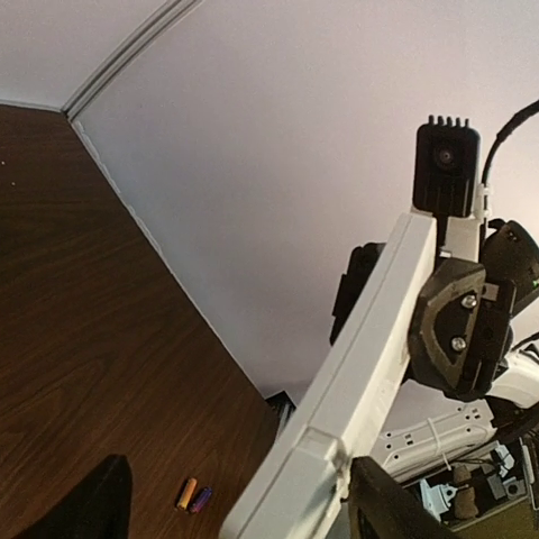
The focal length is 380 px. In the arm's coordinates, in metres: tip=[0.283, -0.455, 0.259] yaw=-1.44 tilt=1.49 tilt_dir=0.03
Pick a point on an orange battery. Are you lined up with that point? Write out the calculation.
Orange battery: pixel (189, 487)
Where the gripper would land if lowered vertically: (239, 476)
Gap right in the image ≈ 0.200 m, ignoring height (the point only appears left of the landing spot because of the viewpoint)
Gap up in the image ≈ 0.152 m, ignoring height (the point only appears below the landing spot because of the viewpoint)
Image right, in the arm's axes = (cos(yaw), sin(yaw)) = (cos(-1.44), sin(-1.44)) = (0.130, -0.991)
Image up, in the arm's axes = (-sin(yaw), cos(yaw)) = (0.991, 0.130)
Move = gap right · image right + gap up · image up = 0.200 · (0.130, -0.991) + 0.152 · (0.991, 0.130) = (0.177, -0.178) m
New position = tip + move = (0.283, -0.455) + (0.177, -0.178) = (0.460, -0.633) m
Distance to move = √(0.177² + (-0.178)²) = 0.251 m
Lined up (within 0.02 m)? 0.251 ≥ 0.02, so no
